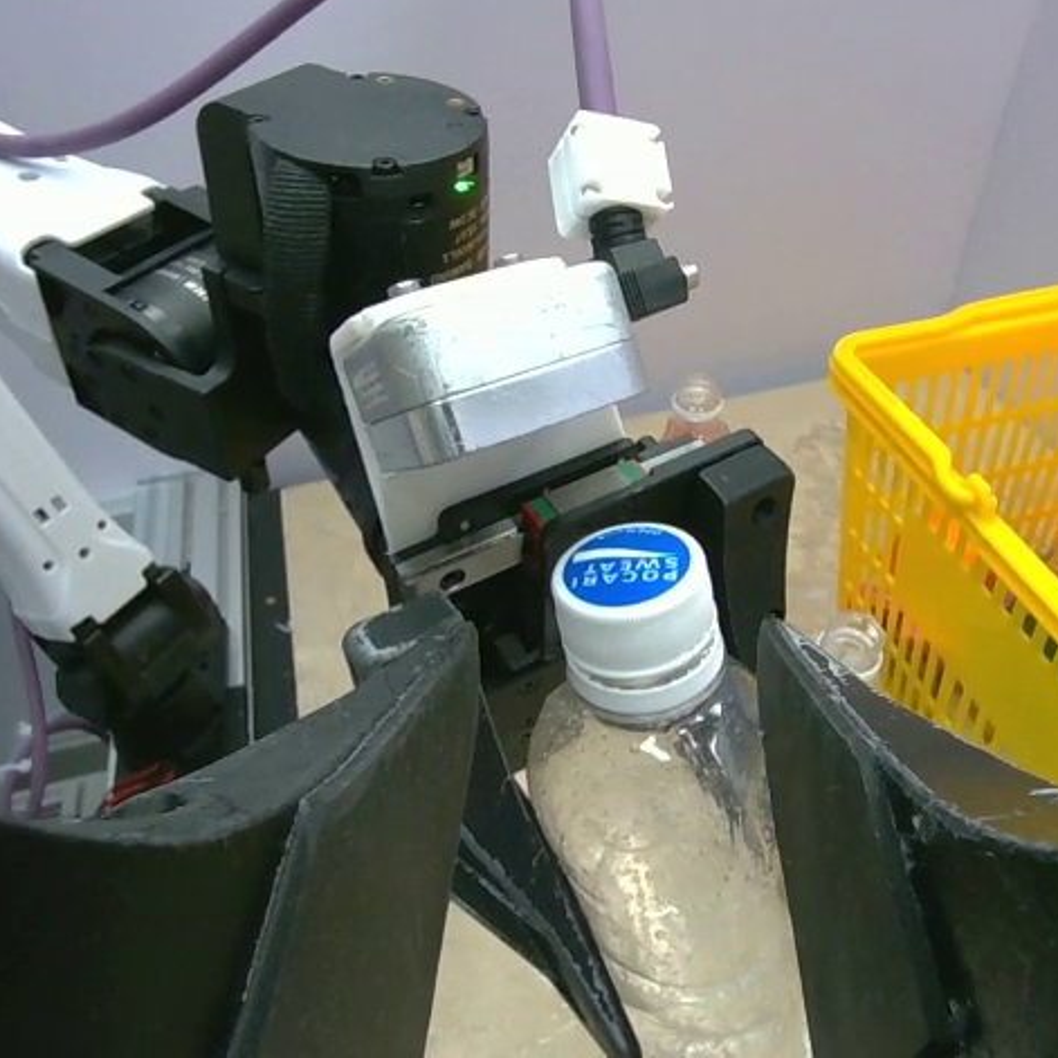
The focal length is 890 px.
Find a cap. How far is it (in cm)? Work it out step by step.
Pixel: (636, 614)
Edges: (619, 526), (657, 715)
Size in pixels = √((657 − 619)² + (715 − 526)²) = 193 px
Physical size ≈ 3.6 cm
Depth = focal length × physical size / size in pixels = 890 × 3.6 / 193 = 16.6 cm
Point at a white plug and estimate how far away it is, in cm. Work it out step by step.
Pixel: (607, 160)
Edges: (552, 178), (665, 163)
Size in pixels = √((665 − 552)² + (178 − 163)²) = 114 px
Physical size ≈ 2.1 cm
Depth = focal length × physical size / size in pixels = 890 × 2.1 / 114 = 16.4 cm
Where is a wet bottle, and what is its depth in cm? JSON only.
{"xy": [645, 749], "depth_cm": 16.7}
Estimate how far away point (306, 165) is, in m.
0.188
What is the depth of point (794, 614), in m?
0.688
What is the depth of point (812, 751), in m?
0.102
